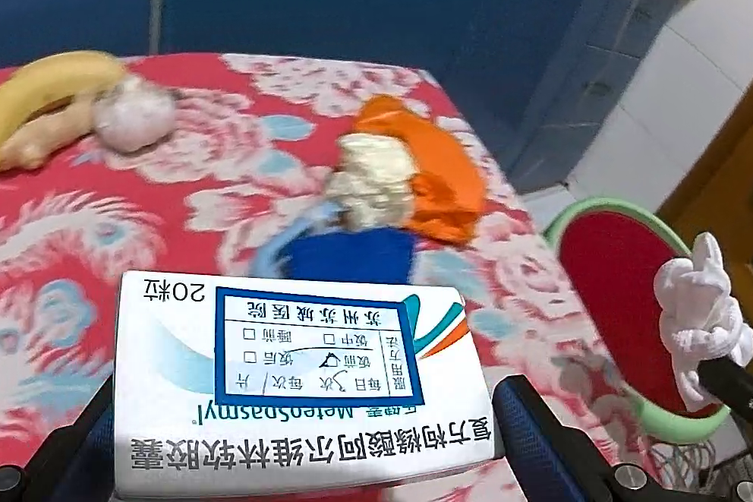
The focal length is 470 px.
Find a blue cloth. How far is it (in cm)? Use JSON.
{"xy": [381, 253], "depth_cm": 23.2}
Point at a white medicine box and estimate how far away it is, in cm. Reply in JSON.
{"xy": [247, 386], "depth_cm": 9.2}
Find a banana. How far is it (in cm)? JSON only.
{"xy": [48, 81], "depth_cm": 27.3}
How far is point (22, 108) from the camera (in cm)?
25.7
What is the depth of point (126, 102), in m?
0.262
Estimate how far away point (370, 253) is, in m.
0.232
